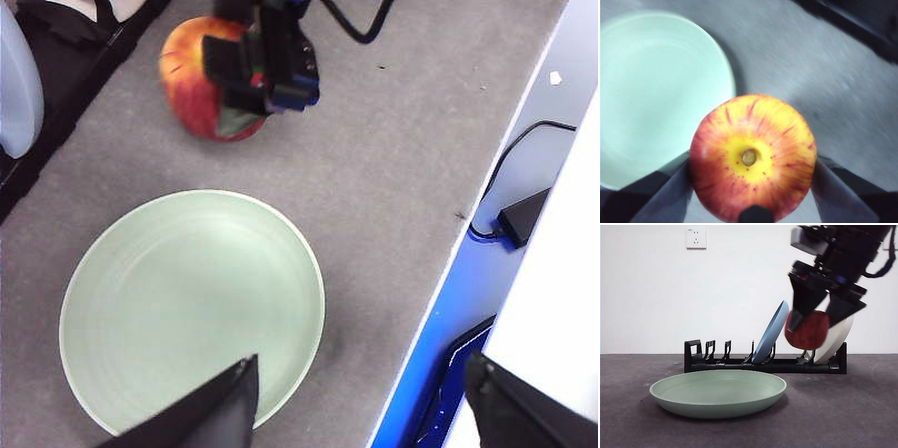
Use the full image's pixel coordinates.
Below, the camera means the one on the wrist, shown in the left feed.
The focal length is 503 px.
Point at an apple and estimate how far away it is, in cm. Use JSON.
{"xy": [201, 83], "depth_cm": 37.9}
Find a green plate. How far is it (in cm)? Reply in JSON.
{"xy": [191, 306], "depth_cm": 40.4}
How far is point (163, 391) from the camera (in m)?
0.383
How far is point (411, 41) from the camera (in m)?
0.471
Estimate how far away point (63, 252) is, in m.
0.430
